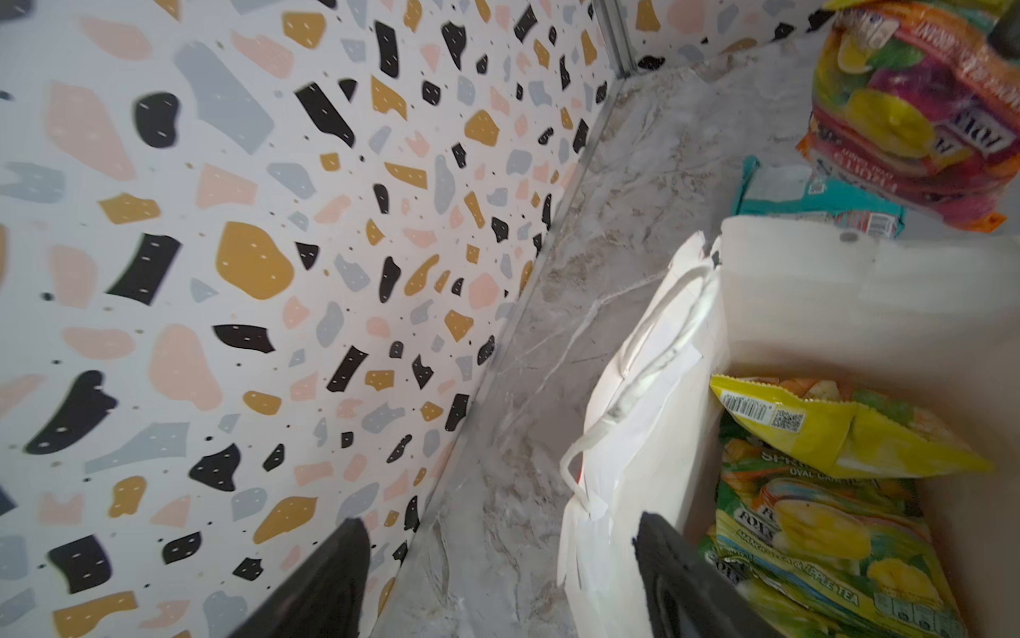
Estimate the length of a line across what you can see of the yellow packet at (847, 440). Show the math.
Actual span ≈ 5.8 cm
Edges: (839, 477), (861, 388)
Apparent span = √((861 - 839)² + (477 - 388)²) = 92 px
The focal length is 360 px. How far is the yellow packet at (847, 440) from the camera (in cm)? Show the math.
Depth = focal length · actual span / apparent span = 360 · 5.8 / 92 = 22.7 cm
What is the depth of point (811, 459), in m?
0.244
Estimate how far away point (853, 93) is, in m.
0.222
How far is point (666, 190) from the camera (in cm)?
51.2
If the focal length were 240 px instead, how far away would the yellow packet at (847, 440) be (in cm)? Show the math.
Depth = focal length · actual span / apparent span = 240 · 5.8 / 92 = 15.1 cm
